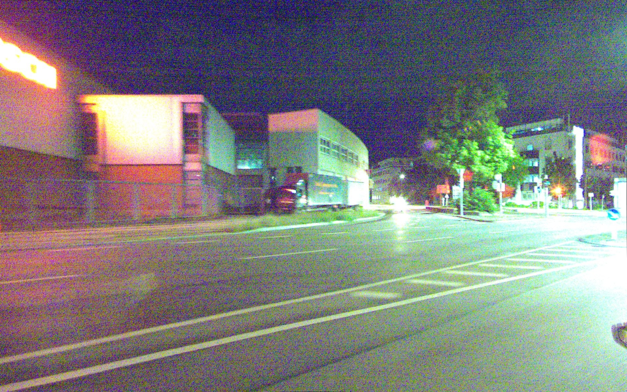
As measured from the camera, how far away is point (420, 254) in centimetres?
840

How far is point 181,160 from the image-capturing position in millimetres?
26495

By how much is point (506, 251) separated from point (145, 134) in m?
26.4

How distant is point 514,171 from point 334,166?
88.1 feet

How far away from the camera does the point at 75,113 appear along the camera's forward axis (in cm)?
2592

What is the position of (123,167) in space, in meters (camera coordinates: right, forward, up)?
(-15.60, 26.04, 2.44)

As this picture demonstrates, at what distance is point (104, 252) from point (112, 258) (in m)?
0.96

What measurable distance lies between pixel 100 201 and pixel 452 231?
26.2 m

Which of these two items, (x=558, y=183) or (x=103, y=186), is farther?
(x=558, y=183)

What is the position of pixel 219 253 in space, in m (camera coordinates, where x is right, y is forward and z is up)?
(-2.47, 8.20, -1.34)

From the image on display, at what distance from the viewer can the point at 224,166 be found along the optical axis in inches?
1362

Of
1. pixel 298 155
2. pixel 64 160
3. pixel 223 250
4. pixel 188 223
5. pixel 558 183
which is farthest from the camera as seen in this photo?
pixel 558 183

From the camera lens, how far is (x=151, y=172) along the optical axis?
26.2 meters

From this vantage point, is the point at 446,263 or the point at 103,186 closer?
the point at 446,263

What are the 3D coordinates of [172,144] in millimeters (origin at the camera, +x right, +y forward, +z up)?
(-11700, 26242, 4243)

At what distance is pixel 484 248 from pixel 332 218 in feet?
37.9

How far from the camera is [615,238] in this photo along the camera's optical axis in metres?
10.9

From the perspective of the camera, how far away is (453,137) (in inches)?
1293

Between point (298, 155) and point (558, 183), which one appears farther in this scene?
point (558, 183)

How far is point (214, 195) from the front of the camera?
26825 millimetres

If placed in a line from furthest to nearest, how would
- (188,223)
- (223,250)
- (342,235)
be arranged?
1. (188,223)
2. (342,235)
3. (223,250)

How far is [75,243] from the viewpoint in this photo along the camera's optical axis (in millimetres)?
9168

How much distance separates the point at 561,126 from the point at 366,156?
47231 mm
